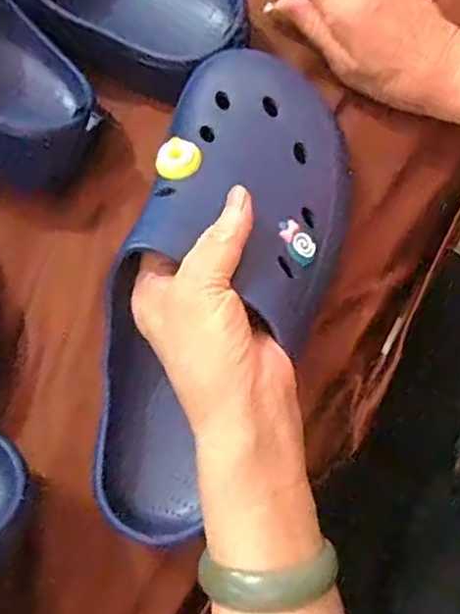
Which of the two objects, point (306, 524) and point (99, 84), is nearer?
point (306, 524)

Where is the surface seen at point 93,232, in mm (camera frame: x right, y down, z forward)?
(-87, -47, 420)

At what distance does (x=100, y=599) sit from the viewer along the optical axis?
1.271 ft

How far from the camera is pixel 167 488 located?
1.177ft

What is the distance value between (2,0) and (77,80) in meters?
0.063

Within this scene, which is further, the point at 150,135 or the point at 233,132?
the point at 150,135

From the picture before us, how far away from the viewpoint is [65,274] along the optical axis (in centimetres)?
41.9

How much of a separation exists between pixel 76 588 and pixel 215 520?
0.441 feet

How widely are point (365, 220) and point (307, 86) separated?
89 millimetres

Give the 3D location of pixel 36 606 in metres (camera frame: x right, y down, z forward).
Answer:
(-0.108, 0.168, 0.366)

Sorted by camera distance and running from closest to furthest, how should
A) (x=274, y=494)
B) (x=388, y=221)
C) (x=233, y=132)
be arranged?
1. (x=274, y=494)
2. (x=233, y=132)
3. (x=388, y=221)

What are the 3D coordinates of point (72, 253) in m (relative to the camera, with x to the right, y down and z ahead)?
(-0.100, -0.034, 0.420)

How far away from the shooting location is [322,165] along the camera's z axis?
1.209 ft

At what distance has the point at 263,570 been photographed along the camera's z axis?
0.290 meters

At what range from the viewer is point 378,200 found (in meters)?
0.419

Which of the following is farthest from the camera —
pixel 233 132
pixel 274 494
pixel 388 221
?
pixel 388 221

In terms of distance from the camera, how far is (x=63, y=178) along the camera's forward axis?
1.371ft

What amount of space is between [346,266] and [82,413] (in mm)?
187

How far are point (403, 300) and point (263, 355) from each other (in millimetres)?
139

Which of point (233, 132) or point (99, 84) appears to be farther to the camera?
point (99, 84)

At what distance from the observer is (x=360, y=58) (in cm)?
39.4

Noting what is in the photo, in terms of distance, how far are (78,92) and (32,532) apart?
262 millimetres

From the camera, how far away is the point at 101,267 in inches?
16.47
